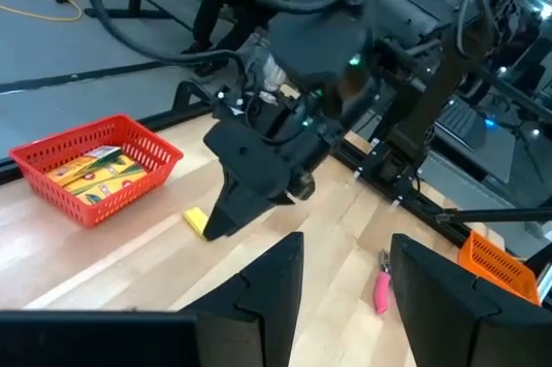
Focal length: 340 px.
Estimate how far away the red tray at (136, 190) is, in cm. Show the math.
True size ≈ 12.0 cm
Opposite edges: (78, 126), (127, 204)
Apparent size = √((127 - 78)² + (204 - 126)²) = 92 px
Distance = focal length · true size / apparent size = 340 · 12.0 / 92 = 44.3 cm
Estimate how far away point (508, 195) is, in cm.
338.6
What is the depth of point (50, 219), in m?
0.380
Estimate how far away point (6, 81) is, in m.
1.678
